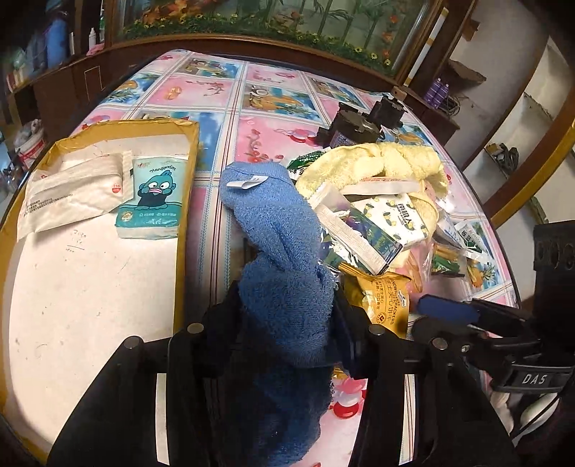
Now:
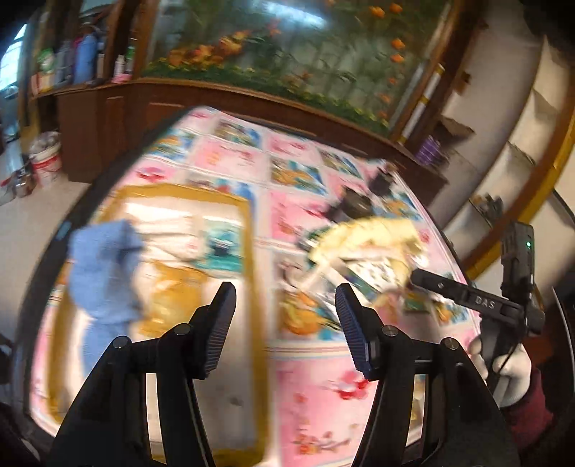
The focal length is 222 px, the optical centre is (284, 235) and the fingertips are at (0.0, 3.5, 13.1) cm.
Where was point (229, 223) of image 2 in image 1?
[170, 157]
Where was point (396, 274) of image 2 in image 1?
[423, 219]
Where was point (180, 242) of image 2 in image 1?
[102, 187]
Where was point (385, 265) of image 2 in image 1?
[407, 206]
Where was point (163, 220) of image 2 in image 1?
[82, 163]
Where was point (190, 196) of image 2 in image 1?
[124, 133]
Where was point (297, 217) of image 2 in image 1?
[276, 144]
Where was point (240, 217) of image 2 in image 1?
[187, 147]
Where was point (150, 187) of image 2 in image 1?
[80, 134]
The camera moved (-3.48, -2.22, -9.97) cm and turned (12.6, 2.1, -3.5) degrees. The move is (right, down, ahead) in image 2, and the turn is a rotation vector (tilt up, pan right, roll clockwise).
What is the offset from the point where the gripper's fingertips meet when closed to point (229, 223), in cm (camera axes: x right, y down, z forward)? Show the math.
Match in image 1: (170, 157)
Lens distortion: too large to triangulate
Depth ≈ 27.9 cm
Right of the camera ≈ -7.1 cm
Down from the camera ≈ -1.4 cm
From the fingertips = (right, down, depth) − fingertips = (-7.1, -1.4, 27.9) − (0.0, 3.5, 13.1) = (-7.1, -4.9, 14.8) cm
If I closed now, would that point be between the fingertips? no
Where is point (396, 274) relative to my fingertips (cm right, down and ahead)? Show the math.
Match in image 1: (423, 219)
Lens distortion: too large to triangulate
Depth ≈ 29.1 cm
Right of the camera ≈ 16.3 cm
Down from the camera ≈ 5.7 cm
From the fingertips = (right, down, depth) − fingertips = (16.3, 5.7, 29.1) − (0.0, 3.5, 13.1) = (16.3, 2.2, 16.0) cm
If I closed now, would that point be between the fingertips? no
